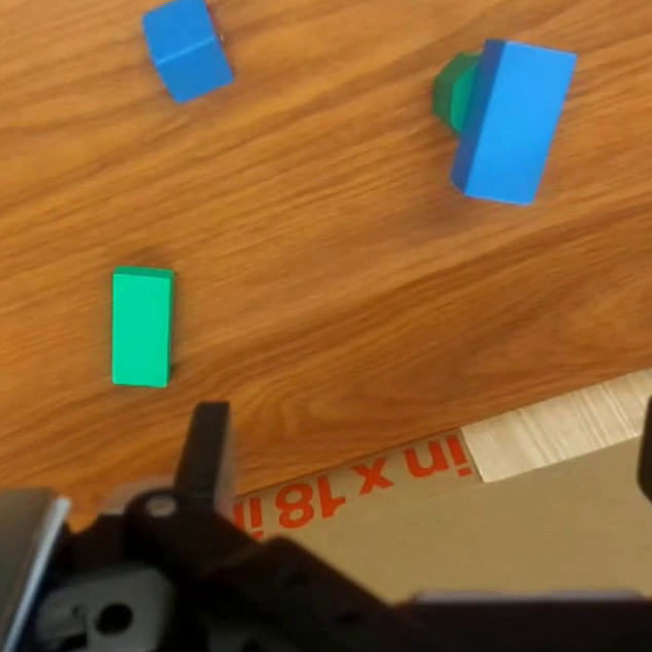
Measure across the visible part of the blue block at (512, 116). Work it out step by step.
Actual size: about 5.8 cm
Opposite edges: (492, 200), (531, 45)
Size in the image = sqrt((531 - 492)^2 + (200 - 45)^2) = 160 px
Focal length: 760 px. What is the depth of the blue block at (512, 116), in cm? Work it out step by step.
Distance from the camera = focal length * actual size / size in the image = 760 * 5.8 / 160 = 27.6 cm
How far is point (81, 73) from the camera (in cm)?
34.8
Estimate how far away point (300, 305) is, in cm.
39.3
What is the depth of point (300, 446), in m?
0.425
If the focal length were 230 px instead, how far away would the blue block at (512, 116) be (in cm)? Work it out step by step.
Distance from the camera = focal length * actual size / size in the image = 230 * 5.8 / 160 = 8.3 cm
